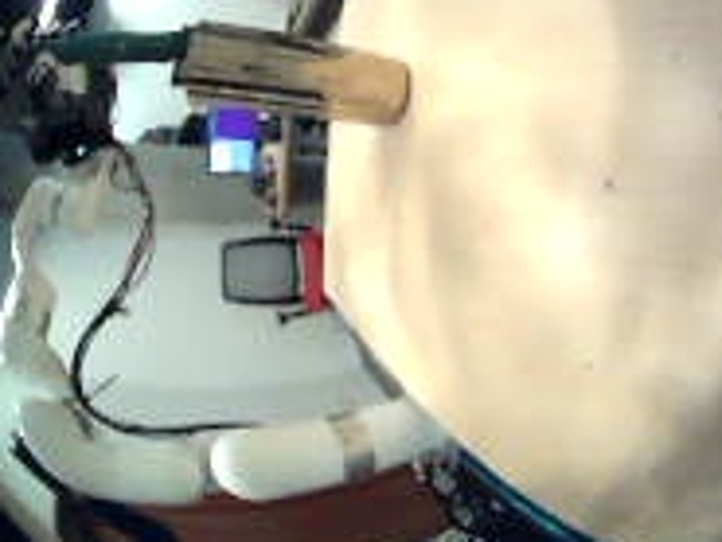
Q1. By how much does the camera's distance to the spot at <275, 21> exceed its distance to the spot at <645, 228>, in cm? Roughly is fine. Spell it out.
A1. two hundred ninety centimetres

